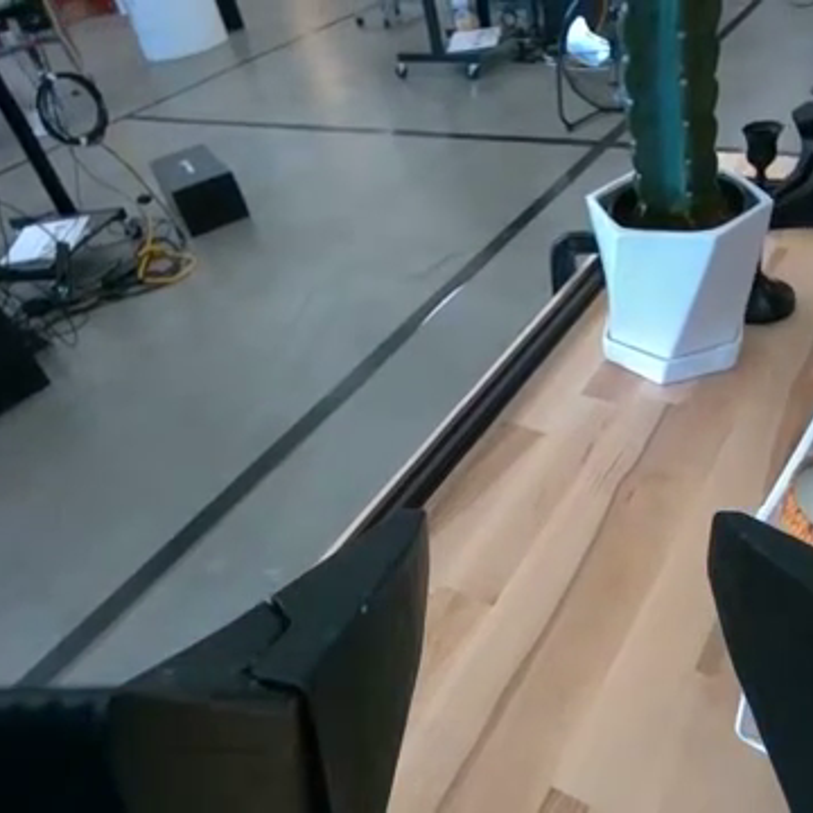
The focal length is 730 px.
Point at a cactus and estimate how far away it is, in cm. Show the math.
Pixel: (687, 199)
Opposite edges: (629, 117), (714, 112)
Size in the image = sqrt((714 - 629)^2 + (117 - 112)^2) = 85 px
Actual size ≈ 6.0 cm
Depth = focal length * actual size / size in the image = 730 * 6.0 / 85 = 51.5 cm
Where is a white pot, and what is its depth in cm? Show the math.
Pixel: (676, 272)
Opposite edges: (606, 278), (753, 278)
Size in the image = 753 - 606 = 147 px
Actual size ≈ 11.8 cm
Depth = focal length * actual size / size in the image = 730 * 11.8 / 147 = 58.6 cm
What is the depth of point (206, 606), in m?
1.602
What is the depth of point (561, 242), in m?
0.765
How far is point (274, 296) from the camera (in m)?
2.550
